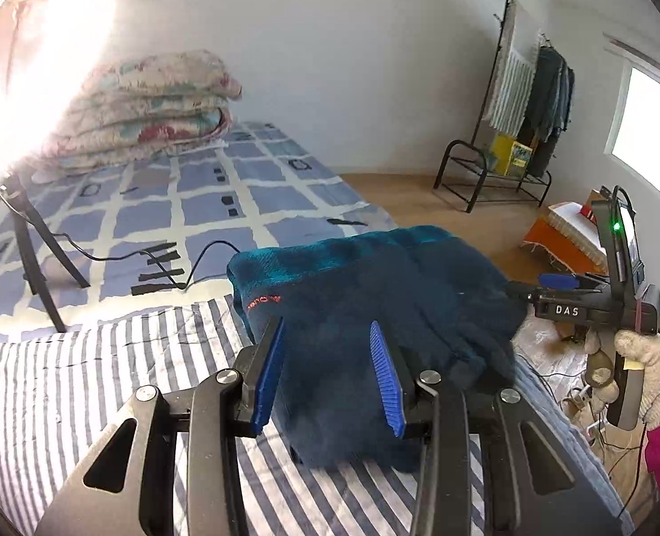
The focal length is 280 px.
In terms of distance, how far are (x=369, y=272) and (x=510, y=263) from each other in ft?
4.149

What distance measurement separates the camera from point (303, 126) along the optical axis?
127.5cm

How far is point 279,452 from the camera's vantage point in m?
0.205

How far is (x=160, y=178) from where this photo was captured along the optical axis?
1.856ft

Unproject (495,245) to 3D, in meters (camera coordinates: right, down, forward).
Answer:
(0.885, -0.112, 1.290)

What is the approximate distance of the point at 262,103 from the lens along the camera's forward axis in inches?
43.65

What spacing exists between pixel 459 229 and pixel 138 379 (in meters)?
1.455

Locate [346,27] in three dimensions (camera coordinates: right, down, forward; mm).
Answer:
(84, -1180, 977)

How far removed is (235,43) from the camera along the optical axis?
33.56 inches

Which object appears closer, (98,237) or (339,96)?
(98,237)

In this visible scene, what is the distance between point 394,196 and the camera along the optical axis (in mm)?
1460

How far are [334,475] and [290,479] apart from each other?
0.038m

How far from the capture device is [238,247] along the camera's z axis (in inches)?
16.75

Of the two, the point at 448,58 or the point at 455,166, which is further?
the point at 455,166

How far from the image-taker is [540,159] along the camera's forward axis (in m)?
1.685

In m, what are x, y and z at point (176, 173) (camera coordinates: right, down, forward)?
(-0.392, -0.238, 0.601)

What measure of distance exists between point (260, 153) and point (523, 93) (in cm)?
187.3

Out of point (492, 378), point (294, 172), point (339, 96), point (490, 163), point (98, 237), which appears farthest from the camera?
point (490, 163)

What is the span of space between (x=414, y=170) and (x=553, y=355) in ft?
4.876

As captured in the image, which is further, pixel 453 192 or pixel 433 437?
pixel 453 192

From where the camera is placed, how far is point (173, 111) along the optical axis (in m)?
0.597

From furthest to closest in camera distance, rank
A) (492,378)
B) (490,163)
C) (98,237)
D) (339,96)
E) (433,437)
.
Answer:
(490,163) → (339,96) → (98,237) → (492,378) → (433,437)

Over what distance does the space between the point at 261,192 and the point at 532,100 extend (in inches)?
81.53
